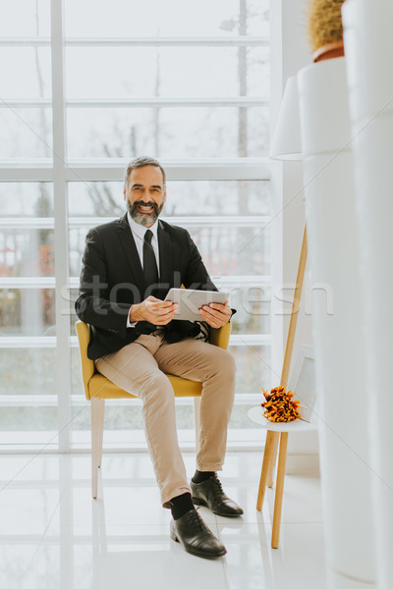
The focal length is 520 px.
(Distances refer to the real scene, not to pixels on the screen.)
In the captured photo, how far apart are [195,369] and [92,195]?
120 centimetres

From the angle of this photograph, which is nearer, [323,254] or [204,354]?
[323,254]

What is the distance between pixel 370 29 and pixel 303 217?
2.13m

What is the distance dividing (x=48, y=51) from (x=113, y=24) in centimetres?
37

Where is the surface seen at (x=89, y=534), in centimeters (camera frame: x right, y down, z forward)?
(-38, 86, 185)

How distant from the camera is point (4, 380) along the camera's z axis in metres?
2.80

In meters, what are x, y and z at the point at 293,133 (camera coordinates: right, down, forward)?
(0.33, -0.55, 1.78)

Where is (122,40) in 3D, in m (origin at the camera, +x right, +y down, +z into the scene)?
(-0.39, -1.33, 2.71)

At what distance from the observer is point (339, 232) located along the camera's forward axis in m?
0.37

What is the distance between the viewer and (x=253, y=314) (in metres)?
2.86

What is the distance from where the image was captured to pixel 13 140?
8.96 feet

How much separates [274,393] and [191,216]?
1301 millimetres

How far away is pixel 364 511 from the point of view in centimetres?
41

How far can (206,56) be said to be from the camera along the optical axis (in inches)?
108

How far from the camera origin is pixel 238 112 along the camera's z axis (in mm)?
2779

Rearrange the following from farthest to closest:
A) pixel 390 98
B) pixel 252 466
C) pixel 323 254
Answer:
pixel 252 466 → pixel 323 254 → pixel 390 98

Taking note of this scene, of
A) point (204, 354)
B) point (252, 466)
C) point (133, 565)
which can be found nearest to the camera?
point (133, 565)

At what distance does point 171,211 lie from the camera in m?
2.81

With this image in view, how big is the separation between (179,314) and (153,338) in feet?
0.66

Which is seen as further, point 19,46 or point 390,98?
point 19,46

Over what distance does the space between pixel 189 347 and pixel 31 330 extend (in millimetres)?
1053

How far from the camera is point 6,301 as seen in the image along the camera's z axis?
2783mm

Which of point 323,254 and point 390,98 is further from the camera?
point 323,254
